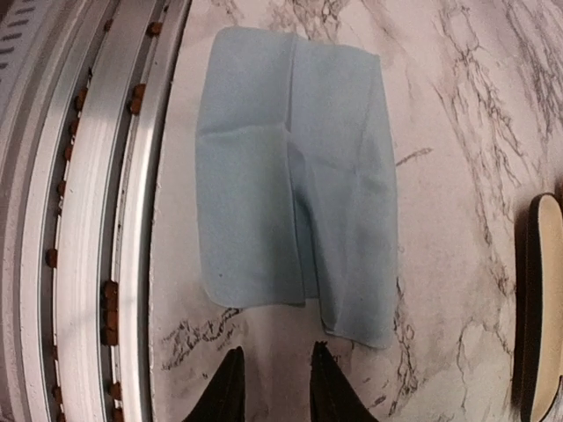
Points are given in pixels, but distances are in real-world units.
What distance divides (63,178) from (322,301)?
127 millimetres

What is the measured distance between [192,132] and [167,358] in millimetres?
93

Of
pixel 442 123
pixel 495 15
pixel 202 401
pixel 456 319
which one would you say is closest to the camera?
pixel 202 401

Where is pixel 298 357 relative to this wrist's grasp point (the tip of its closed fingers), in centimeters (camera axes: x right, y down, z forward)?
(0.9, 0.9, 2.1)

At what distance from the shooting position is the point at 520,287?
0.485 ft

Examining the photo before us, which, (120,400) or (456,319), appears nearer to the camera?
(120,400)

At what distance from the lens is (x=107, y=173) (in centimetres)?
11.4

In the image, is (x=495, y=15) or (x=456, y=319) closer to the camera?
(x=456, y=319)

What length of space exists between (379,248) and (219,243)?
7.0cm

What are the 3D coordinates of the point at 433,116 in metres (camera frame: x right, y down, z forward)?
(0.091, -0.053, 0.153)

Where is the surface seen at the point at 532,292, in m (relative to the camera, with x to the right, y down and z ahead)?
(0.152, 0.049, 0.129)

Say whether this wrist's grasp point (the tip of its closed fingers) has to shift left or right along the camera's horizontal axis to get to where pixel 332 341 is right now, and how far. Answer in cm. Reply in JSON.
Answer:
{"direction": "right", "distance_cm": 2.4}

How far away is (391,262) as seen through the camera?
0.426ft

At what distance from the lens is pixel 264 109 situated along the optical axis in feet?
0.428

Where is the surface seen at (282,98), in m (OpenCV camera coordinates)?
(0.004, -0.051, 0.134)

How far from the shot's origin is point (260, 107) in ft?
0.428

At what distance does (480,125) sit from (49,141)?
245 mm

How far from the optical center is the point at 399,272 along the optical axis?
0.428ft

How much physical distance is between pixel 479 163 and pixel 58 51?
0.813 ft

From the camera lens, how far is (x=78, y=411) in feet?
0.302

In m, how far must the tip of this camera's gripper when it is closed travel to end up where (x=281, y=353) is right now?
0.021

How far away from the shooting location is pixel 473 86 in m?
0.169

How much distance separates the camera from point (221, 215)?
118 millimetres

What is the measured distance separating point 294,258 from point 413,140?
0.089 meters

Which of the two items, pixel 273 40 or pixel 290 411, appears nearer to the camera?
pixel 290 411

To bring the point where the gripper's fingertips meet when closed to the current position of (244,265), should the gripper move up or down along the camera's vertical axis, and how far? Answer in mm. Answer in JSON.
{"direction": "up", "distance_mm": 30}

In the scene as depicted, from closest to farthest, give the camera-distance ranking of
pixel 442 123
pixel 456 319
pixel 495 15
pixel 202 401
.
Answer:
pixel 202 401
pixel 456 319
pixel 442 123
pixel 495 15
